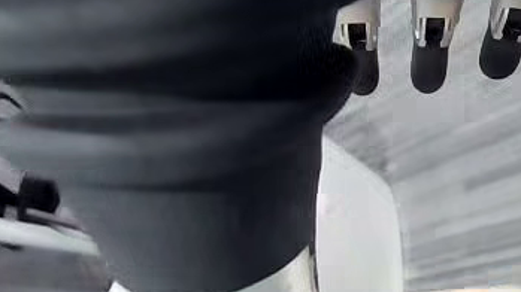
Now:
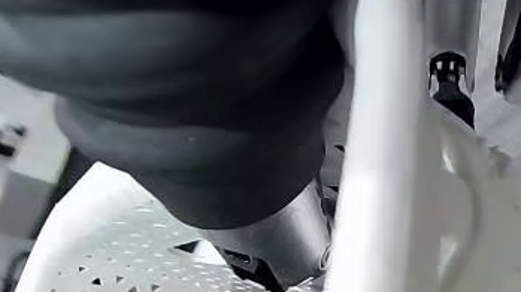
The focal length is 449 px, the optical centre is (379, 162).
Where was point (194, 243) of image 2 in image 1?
out of view
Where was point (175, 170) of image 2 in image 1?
on the gripper
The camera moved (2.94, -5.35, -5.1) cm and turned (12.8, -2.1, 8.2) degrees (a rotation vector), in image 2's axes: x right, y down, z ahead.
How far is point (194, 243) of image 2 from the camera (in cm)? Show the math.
Same point in image 1: out of view, so can't triangulate
Depth by eye ≈ 22.3 cm
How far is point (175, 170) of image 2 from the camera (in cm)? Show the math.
Same point in image 1: it moves with the camera, so can't triangulate
Depth by eye ≈ 6.1 cm
